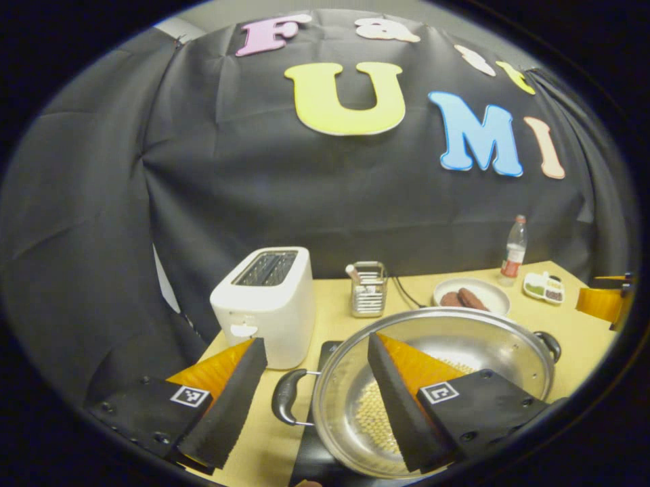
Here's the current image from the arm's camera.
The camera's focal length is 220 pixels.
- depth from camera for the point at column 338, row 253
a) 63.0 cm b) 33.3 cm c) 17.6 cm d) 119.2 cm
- a)
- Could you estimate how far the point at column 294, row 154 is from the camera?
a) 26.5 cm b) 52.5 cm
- b)
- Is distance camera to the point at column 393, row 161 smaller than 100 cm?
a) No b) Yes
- b)
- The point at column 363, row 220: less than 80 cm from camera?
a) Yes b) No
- a)
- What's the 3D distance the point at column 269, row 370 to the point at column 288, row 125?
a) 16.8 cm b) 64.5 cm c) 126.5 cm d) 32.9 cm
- b)
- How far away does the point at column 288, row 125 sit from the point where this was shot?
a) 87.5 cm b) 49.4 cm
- b)
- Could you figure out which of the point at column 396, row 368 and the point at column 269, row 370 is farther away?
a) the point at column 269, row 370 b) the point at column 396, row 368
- a)
